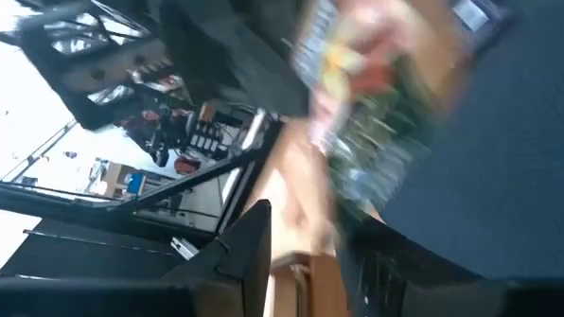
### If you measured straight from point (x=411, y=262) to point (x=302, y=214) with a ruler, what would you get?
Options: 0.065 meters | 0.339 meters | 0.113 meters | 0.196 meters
0.339 meters

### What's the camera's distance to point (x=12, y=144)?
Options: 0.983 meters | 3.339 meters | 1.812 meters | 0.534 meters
3.339 meters

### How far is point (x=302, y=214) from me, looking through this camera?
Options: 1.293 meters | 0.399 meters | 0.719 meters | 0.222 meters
0.399 meters

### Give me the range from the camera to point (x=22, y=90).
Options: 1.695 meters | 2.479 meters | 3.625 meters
3.625 meters

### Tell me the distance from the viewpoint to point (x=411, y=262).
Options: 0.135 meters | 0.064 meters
0.064 meters

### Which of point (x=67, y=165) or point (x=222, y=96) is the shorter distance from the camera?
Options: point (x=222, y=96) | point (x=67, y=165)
point (x=222, y=96)

